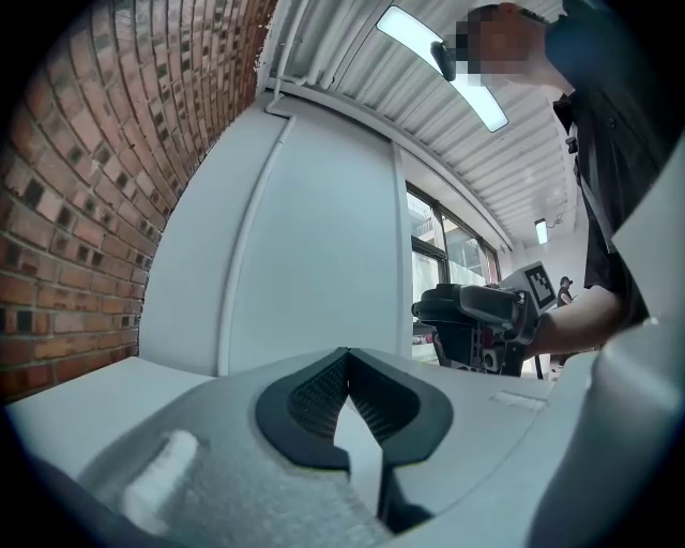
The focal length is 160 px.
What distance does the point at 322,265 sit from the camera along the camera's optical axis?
30.86 inches

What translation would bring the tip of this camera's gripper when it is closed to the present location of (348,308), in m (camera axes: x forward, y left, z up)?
(0.685, -0.016, -0.136)

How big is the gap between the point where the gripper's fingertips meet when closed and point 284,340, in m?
0.639

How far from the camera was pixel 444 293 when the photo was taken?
163 mm

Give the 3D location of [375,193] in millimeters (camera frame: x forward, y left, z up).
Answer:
(1056, -221, 547)

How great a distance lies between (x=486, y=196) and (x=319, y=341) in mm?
3109

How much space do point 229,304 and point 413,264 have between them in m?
1.542

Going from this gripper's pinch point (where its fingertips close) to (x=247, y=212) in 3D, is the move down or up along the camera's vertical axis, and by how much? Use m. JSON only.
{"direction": "up", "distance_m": 0.322}

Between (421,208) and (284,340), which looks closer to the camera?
(284,340)

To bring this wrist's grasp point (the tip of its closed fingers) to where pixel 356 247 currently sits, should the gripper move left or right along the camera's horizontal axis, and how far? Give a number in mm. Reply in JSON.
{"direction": "right", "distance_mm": 66}

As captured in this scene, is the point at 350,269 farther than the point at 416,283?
No

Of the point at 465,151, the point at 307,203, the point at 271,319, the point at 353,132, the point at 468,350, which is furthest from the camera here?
the point at 465,151

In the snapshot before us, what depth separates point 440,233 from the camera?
181.8 centimetres

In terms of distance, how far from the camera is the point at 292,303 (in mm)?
687

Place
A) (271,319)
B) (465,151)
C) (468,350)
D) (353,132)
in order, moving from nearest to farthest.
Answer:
(468,350)
(271,319)
(353,132)
(465,151)

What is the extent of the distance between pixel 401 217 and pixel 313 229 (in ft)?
2.189

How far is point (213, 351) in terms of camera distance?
1.640 feet

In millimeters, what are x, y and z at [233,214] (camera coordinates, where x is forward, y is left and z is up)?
(641, 507, 261)

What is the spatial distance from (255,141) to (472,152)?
2298 mm

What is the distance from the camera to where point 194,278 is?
0.523 m

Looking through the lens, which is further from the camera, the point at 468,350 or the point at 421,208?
the point at 421,208

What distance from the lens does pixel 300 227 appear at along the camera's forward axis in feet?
2.540

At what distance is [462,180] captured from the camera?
5.763 feet

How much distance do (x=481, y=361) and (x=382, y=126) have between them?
1827mm

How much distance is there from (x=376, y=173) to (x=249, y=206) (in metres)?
0.931

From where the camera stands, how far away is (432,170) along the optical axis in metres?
1.560

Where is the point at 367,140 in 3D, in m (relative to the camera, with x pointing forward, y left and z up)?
(1.188, -0.212, 1.151)
